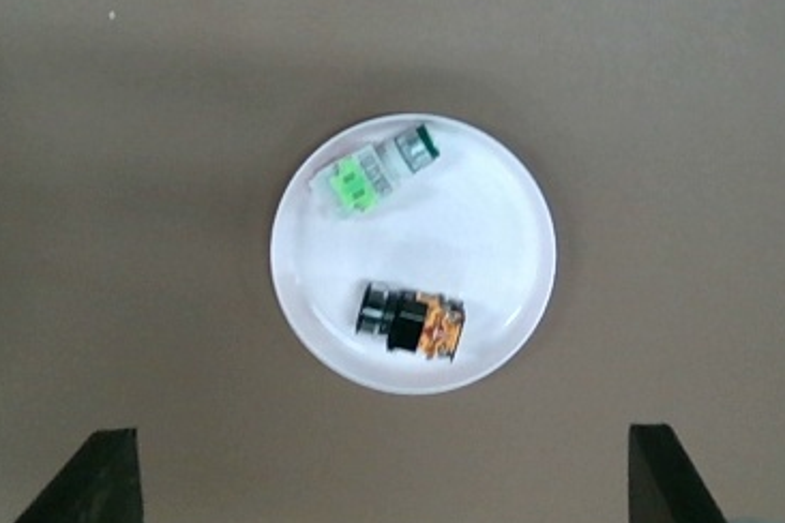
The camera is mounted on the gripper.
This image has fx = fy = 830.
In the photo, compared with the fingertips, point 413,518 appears lower.
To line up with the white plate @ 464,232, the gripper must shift right.
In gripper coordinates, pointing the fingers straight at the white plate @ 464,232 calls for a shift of 1.2 in right and 1.8 in down.
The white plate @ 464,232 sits 21.7 in from the camera.
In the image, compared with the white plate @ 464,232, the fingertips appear lower.
